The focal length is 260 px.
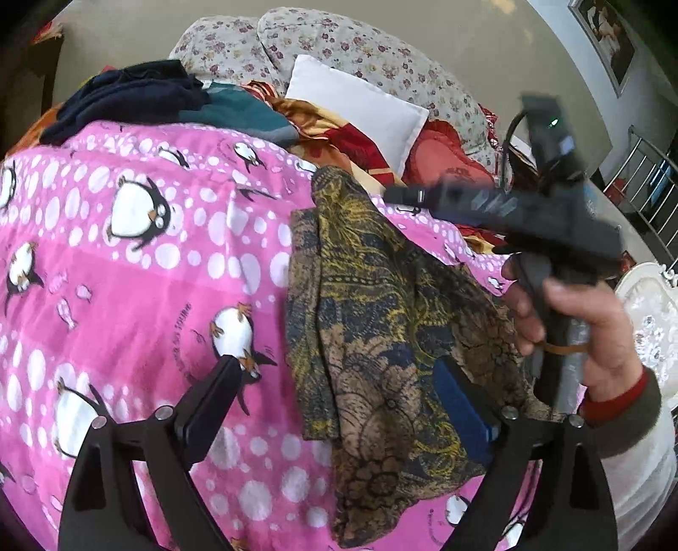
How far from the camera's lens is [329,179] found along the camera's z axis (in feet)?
0.669

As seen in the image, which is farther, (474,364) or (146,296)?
(474,364)

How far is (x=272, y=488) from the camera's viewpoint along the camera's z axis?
105mm

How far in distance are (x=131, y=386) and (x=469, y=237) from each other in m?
0.784

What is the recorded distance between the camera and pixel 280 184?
0.987ft

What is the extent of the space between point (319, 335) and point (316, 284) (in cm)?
3.1

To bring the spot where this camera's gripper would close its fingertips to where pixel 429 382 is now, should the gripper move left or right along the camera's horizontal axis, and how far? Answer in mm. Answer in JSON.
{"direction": "right", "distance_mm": 62}

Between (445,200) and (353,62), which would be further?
(353,62)

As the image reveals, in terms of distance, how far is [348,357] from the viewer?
139mm

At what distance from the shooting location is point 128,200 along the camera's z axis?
12.6 cm

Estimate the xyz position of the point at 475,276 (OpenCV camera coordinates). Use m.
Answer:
(0.278, -0.016, 0.473)

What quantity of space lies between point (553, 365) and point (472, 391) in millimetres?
116

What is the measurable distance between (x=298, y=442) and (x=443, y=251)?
37.0 cm

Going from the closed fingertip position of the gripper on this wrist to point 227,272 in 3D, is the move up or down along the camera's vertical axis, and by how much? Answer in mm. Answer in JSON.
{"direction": "up", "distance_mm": 42}

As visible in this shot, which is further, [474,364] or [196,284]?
[474,364]

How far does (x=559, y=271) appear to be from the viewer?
0.113 metres

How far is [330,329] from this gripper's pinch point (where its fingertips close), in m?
0.019

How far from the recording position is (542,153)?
0.349 feet

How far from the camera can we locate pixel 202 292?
0.142 meters

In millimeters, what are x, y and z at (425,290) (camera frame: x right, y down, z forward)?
(68, 5, 194)

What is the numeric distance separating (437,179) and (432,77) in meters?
0.364

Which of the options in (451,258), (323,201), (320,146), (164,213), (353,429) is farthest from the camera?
(320,146)

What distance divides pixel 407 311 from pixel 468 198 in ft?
0.263

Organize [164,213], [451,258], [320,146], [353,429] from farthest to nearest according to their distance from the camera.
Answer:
[320,146], [451,258], [164,213], [353,429]

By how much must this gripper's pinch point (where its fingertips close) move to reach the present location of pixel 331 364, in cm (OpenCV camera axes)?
(-0.3, 0.8, 0.4)

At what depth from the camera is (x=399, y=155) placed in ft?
2.143

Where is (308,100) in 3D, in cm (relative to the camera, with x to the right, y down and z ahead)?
(-7.3, -45.7, 52.7)
